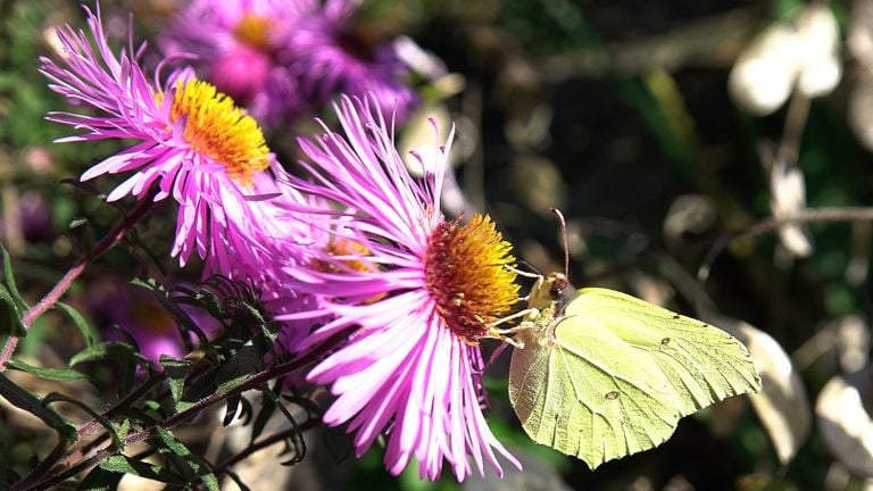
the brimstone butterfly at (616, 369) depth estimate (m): 0.196
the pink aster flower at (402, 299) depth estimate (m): 0.168
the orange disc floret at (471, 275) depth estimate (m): 0.179
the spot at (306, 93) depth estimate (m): 0.274
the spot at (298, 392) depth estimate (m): 0.175
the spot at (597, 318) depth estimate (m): 0.199
